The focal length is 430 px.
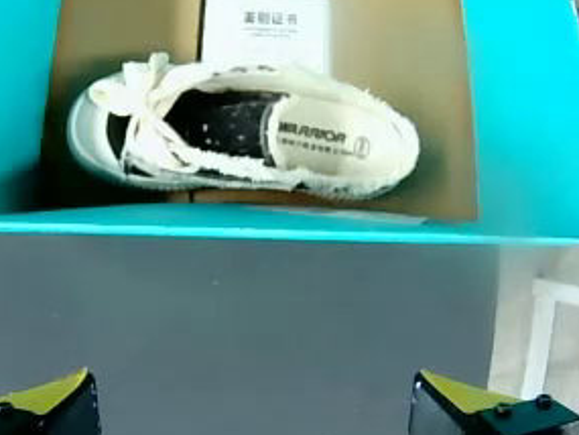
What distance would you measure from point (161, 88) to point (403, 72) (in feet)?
0.697

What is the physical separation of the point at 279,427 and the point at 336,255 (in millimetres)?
161

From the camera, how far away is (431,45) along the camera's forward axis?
360mm

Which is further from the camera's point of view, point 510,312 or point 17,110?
point 510,312

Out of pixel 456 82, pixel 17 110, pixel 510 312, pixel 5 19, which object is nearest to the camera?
pixel 5 19

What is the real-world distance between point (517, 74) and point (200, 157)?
0.248 metres

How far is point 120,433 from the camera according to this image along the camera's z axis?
33.5 centimetres

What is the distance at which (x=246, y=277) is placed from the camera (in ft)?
1.136

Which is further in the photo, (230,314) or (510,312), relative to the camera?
(510,312)

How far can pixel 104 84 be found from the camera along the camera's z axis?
0.271 metres

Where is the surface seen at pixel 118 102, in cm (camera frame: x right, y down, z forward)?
(-11.5, -7.9, 27.0)

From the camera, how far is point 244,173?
0.240m

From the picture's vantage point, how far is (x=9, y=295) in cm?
32.8

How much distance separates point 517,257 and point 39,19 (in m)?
0.509

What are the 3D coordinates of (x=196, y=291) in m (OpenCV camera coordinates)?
(-0.076, 0.061, 0.343)

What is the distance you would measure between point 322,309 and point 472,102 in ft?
0.761

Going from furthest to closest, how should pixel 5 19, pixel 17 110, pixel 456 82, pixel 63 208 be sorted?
pixel 456 82 > pixel 63 208 > pixel 17 110 > pixel 5 19

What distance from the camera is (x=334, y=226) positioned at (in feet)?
0.692

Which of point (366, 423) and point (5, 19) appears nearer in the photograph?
point (5, 19)

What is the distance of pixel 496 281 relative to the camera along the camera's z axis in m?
0.366

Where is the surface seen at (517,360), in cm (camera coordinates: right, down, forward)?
(25.6, 15.6, 41.1)

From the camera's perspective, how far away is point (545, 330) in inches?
16.57

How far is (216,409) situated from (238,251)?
0.141 metres
